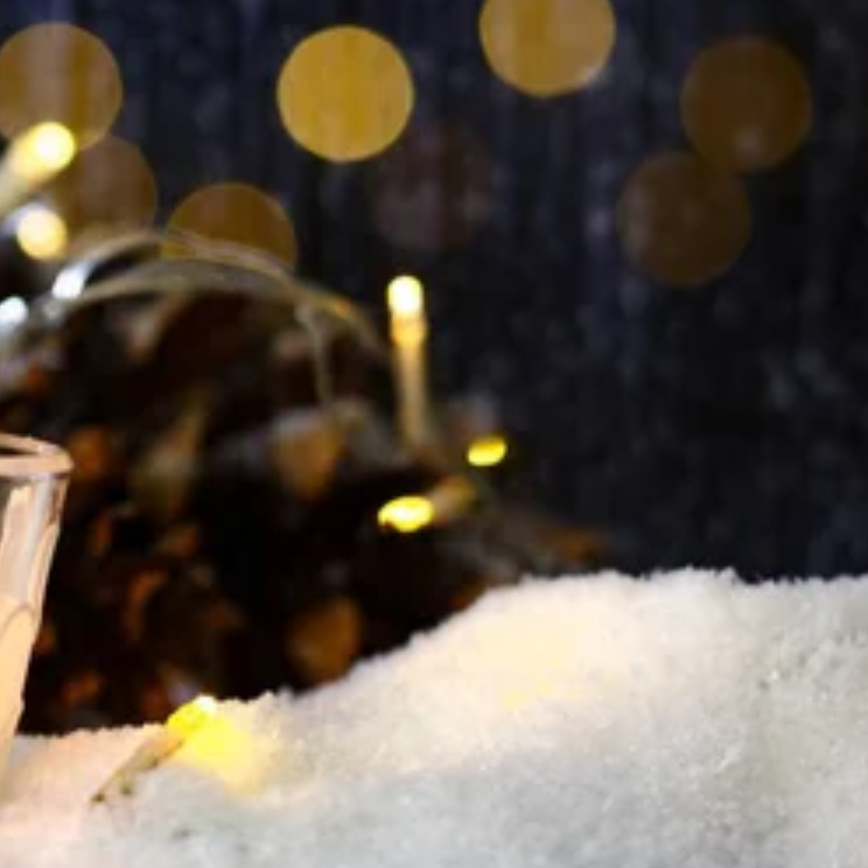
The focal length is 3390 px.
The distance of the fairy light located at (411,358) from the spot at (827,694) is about 6.6 in.
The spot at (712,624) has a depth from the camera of 19.0 in.
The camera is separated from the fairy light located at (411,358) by 24.2 in.
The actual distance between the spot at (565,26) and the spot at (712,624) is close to 16.5 in.
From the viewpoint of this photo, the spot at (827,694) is 18.2 in away.
